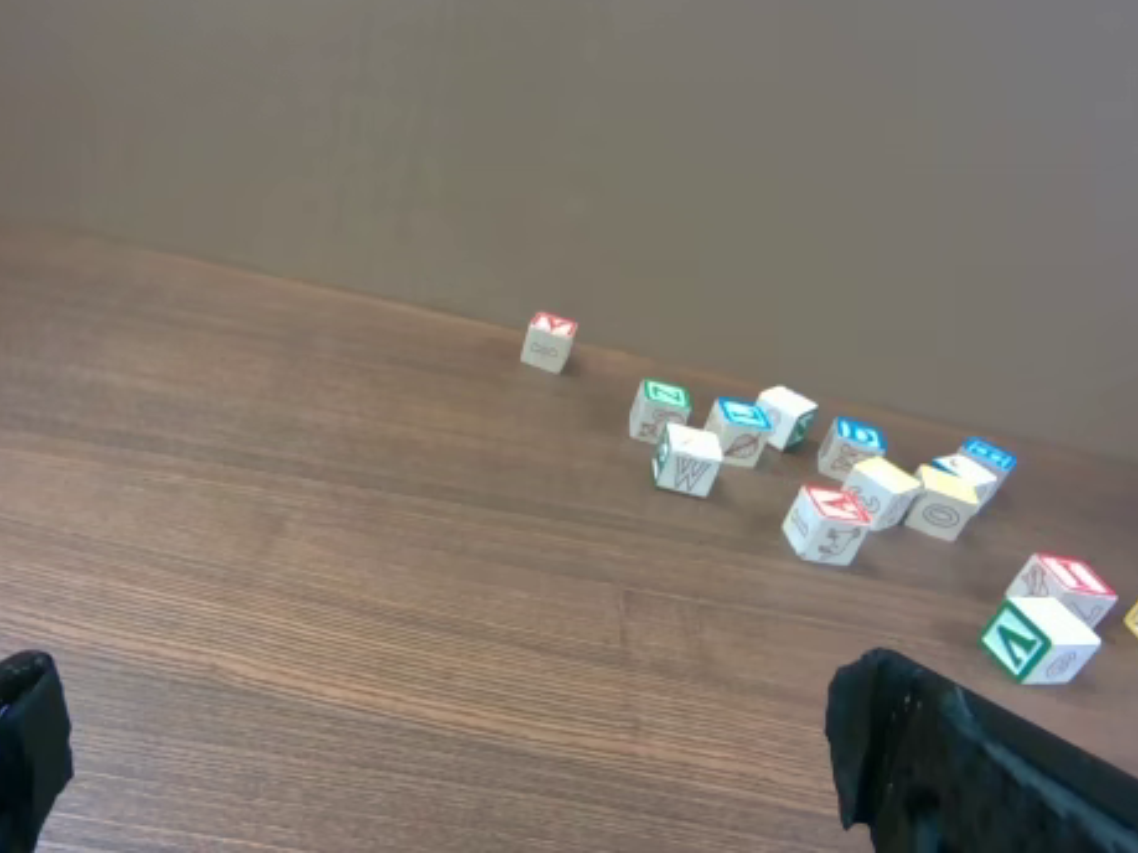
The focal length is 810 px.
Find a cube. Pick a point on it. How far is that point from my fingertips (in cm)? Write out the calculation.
Where the fingertips would meet: pixel (456, 693), depth ≈ 9.5 cm
Cube: pixel (1042, 643), depth ≈ 37.2 cm
Forward = object depth - fingertip depth = 37.2 - 9.5 = 27.7 cm
Right of the fingertips ≈ 27.1 cm
Down from the fingertips ≈ 7.6 cm
Straight-line distance = √(forward² + right² + down²) = √(27.7² + 27.1² + 7.6²) = 39.5 cm
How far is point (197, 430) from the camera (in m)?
0.42
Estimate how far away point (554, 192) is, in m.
0.58
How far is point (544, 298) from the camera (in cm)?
62.0
